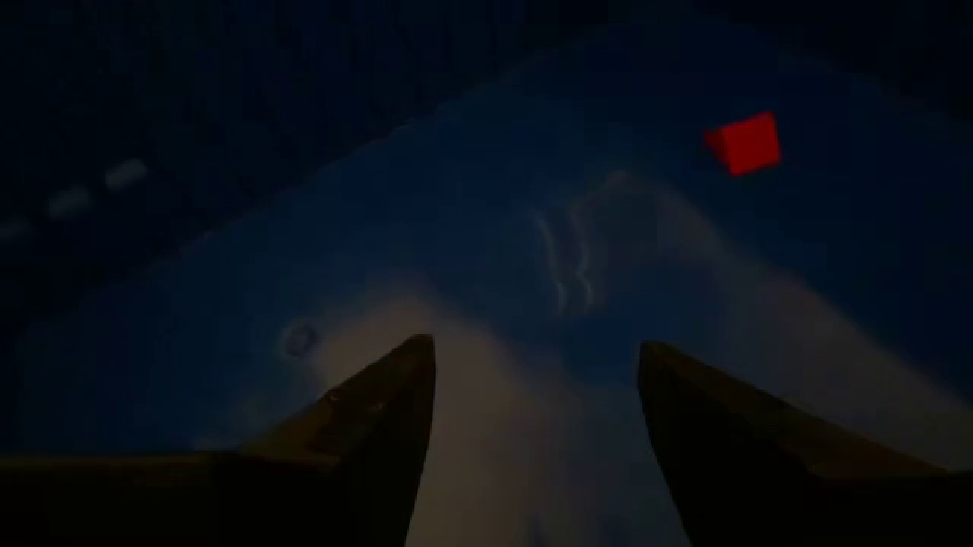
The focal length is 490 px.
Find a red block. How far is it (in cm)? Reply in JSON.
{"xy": [745, 145], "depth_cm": 28.1}
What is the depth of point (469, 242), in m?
0.286
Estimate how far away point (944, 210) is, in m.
0.247
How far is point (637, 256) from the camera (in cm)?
26.3
